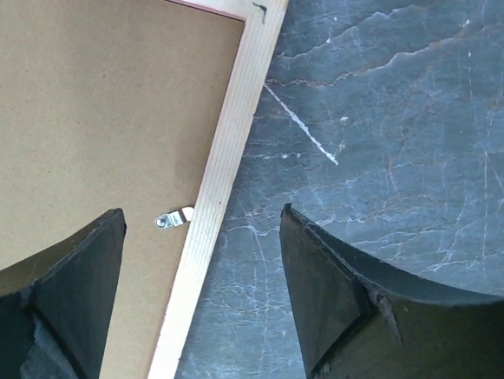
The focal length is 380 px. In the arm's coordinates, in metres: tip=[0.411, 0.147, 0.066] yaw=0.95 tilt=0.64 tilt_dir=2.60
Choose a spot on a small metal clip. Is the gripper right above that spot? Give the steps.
Small metal clip: at (175, 218)
Spot straight below the gripper: (208, 181)
Offset right in the picture ≈ -0.018 m
Offset up in the picture ≈ -0.023 m
Picture right, in the arm's axes = (cos(yaw), sin(yaw)) = (cos(0.95), sin(0.95)) = (0.582, 0.813)
Picture up, in the arm's axes = (-sin(yaw), cos(yaw)) = (-0.813, 0.582)
Move = offset right · picture right + offset up · picture up = -0.018 · (0.582, 0.813) + (-0.023) · (-0.813, 0.582) = (0.008, -0.028) m
Target = tip + move = (0.411, 0.147) + (0.008, -0.028) = (0.419, 0.119) m
Length of the move = √(0.008² + (-0.028)²) = 0.029 m
Lined up (within 0.02 m)? 0.029 ≥ 0.02, so no
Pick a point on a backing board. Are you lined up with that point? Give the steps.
Backing board: at (32, 95)
Spot straight below the gripper: (208, 181)
Offset right in the picture ≈ -0.091 m
Offset up in the picture ≈ 0.044 m
Picture right, in the arm's axes = (cos(yaw), sin(yaw)) = (cos(0.95), sin(0.95)) = (0.582, 0.813)
Picture up, in the arm's axes = (-sin(yaw), cos(yaw)) = (-0.813, 0.582)
Move = offset right · picture right + offset up · picture up = -0.091 · (0.582, 0.813) + 0.044 · (-0.813, 0.582) = (-0.089, -0.048) m
Target = tip + move = (0.411, 0.147) + (-0.089, -0.048) = (0.322, 0.099) m
Length of the move = √((-0.089)² + (-0.048)²) = 0.101 m
Lined up (within 0.02 m)? 0.101 ≥ 0.02, so no
